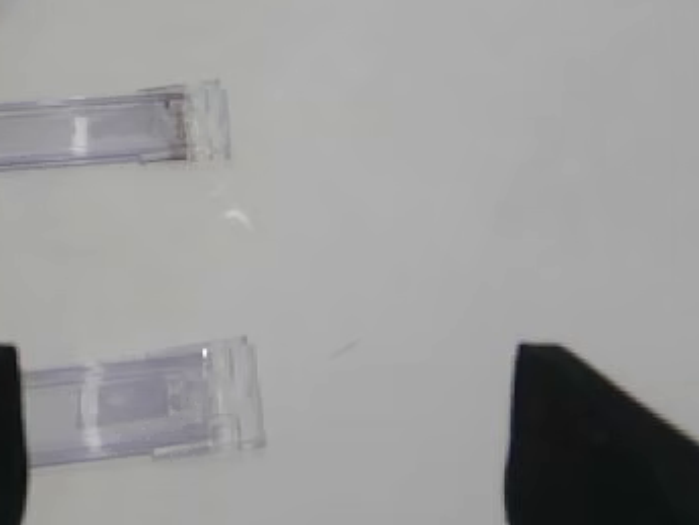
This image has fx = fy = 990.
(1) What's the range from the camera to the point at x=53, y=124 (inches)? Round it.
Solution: 16 in
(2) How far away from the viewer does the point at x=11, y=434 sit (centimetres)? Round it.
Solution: 11 cm
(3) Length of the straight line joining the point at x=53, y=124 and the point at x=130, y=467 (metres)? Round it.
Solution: 0.16 m
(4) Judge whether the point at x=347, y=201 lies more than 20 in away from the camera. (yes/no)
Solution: no
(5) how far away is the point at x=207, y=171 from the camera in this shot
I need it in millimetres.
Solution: 398 mm
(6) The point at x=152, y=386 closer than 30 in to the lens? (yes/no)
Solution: yes
